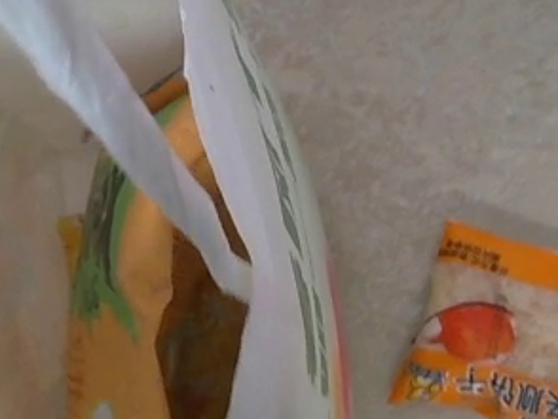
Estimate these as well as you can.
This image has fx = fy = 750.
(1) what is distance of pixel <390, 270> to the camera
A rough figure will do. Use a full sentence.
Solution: The camera is separated from pixel <390, 270> by 33 cm.
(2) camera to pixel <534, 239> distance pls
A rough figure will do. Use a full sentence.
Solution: Along the camera's viewing axis, pixel <534, 239> is 32 cm out.
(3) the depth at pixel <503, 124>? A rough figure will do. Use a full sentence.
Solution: The picture puts pixel <503, 124> at a depth of 34 cm.
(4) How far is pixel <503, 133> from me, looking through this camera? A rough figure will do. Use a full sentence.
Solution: Measured from the camera, pixel <503, 133> is 34 cm away.
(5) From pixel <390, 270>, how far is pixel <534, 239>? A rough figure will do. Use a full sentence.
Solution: Measured point to point, pixel <390, 270> and pixel <534, 239> are 6 cm apart.
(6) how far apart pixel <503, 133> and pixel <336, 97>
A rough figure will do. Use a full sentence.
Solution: The segment joining pixel <503, 133> and pixel <336, 97> has a length of 7 cm.
